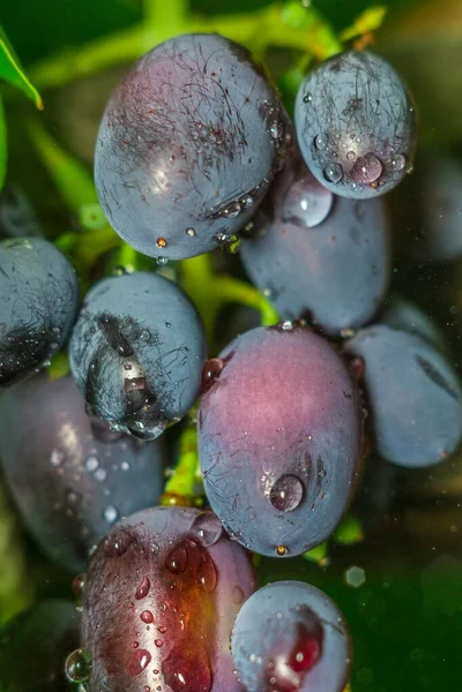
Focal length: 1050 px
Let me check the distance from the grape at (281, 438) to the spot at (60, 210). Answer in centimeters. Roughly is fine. About 5 cm.
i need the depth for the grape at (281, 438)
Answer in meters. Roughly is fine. About 0.10 m.
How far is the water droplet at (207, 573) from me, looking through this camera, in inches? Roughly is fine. About 4 in.
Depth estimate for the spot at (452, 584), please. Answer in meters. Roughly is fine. About 0.13 m.
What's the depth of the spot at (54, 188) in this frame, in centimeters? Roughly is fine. About 13 cm.
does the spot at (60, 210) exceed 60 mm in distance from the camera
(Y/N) Y.
